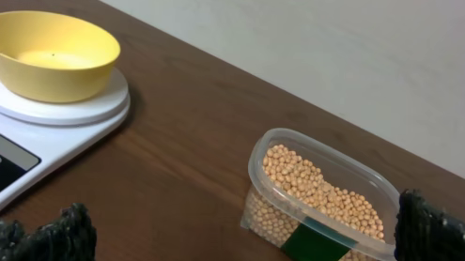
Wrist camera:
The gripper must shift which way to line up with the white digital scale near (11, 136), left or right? From what I can see, left.
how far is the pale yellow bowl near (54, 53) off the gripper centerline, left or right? 8.2 inches to the left.
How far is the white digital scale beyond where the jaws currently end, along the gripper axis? Approx. 6.3 inches.
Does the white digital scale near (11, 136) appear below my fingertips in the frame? No.
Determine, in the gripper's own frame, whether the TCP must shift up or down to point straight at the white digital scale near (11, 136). The gripper should go down.
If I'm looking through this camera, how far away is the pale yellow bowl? About 13.4 inches.
